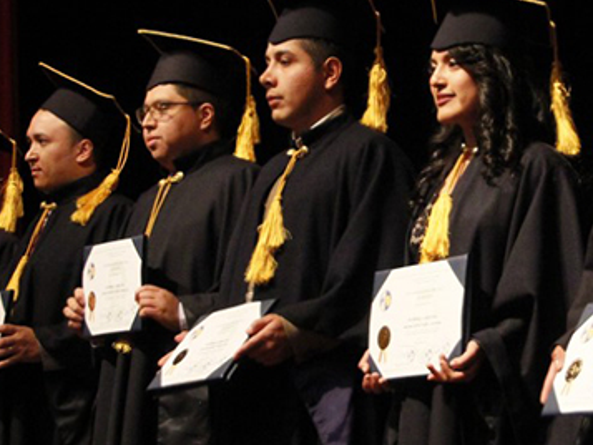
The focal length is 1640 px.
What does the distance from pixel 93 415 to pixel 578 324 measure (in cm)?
223

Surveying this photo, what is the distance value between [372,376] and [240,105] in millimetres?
1648

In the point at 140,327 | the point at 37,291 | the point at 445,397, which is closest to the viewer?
the point at 445,397

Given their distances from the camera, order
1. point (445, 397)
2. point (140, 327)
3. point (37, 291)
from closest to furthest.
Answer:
point (445, 397) → point (140, 327) → point (37, 291)

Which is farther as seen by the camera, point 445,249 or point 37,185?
point 37,185

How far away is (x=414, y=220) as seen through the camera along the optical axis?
14.6 feet

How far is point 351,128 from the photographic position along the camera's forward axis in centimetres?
483

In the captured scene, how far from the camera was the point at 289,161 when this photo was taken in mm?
4894

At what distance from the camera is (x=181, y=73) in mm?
5455

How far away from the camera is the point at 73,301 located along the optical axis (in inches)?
205

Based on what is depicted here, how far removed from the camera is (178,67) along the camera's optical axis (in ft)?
17.9

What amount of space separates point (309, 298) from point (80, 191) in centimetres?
162

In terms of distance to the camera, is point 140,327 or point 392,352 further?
point 140,327

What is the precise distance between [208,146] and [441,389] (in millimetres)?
1658

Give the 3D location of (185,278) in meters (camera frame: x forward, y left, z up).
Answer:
(5.13, 0.34, -0.17)

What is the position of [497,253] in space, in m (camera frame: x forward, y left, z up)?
(4.17, -0.51, -0.08)

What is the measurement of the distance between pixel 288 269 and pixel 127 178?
3430 millimetres

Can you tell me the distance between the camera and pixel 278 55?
16.2 feet

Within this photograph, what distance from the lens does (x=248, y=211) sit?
4917 millimetres

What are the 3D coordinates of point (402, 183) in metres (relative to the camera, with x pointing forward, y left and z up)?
(4.68, -0.30, 0.11)

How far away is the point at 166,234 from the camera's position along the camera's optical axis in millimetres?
5225

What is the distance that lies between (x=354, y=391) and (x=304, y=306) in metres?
0.27

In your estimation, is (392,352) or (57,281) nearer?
(392,352)
